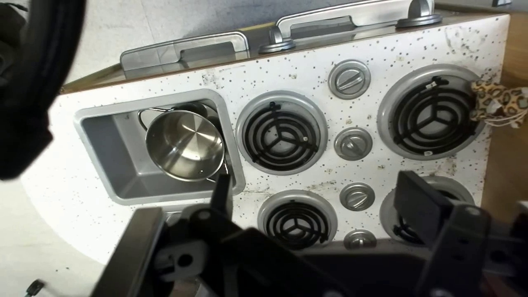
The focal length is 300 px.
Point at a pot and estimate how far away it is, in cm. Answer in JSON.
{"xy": [186, 146], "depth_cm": 49.8}
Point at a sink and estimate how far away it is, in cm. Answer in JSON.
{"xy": [111, 150], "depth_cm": 52.4}
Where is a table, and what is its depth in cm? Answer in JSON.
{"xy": [255, 78], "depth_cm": 39.7}
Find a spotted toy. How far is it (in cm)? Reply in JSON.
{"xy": [499, 99], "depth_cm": 32.7}
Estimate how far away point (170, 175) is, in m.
0.497
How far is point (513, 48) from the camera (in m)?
0.342
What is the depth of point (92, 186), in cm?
53.4
